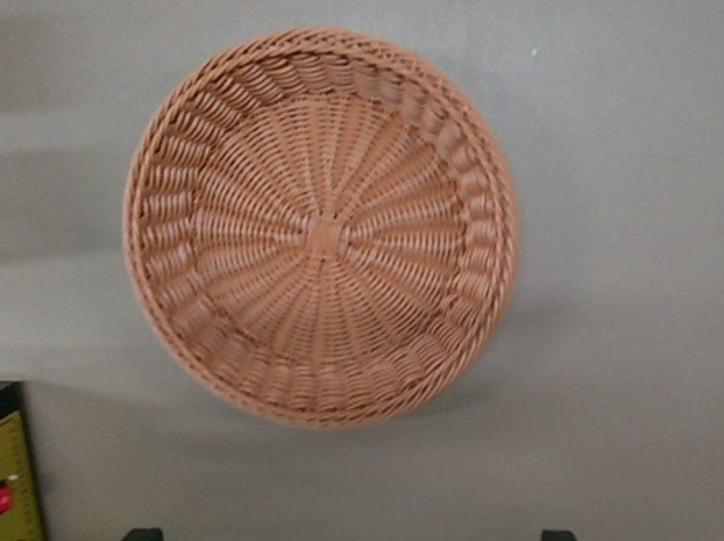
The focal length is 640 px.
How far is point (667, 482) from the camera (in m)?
0.575
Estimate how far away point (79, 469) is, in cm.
57.9
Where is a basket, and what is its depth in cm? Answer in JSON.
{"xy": [322, 212], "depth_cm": 50.3}
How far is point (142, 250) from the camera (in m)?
0.481
